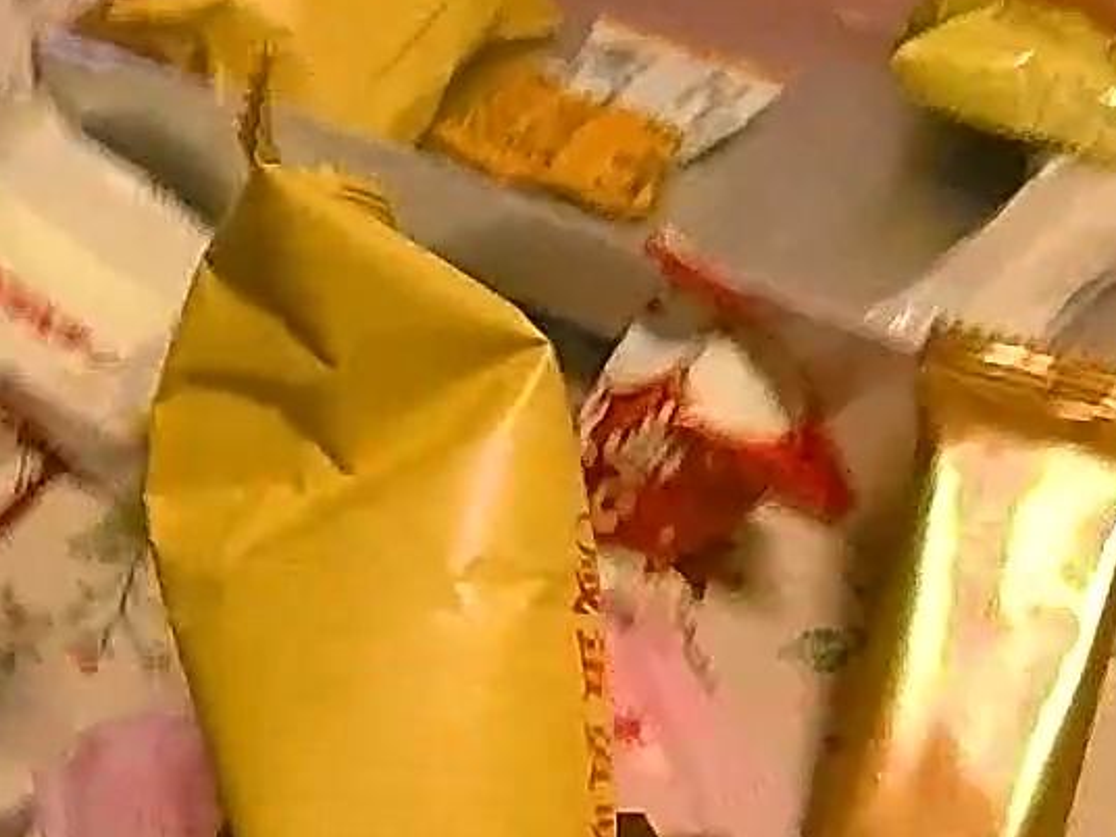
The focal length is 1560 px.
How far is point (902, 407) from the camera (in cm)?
24.1
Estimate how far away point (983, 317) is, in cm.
26.3
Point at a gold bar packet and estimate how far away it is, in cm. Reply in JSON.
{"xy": [992, 638], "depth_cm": 21.4}
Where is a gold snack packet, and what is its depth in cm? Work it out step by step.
Location: (388, 575)
Edges: (207, 737), (603, 707)
Span in pixels = sqrt((603 - 207)**2 + (737 - 707)**2) = 397 px
True span ~ 3.0 cm
Depth = focal length * true span / span in pixels = 1560 * 3.0 / 397 = 11.8 cm
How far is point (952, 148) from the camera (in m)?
0.355
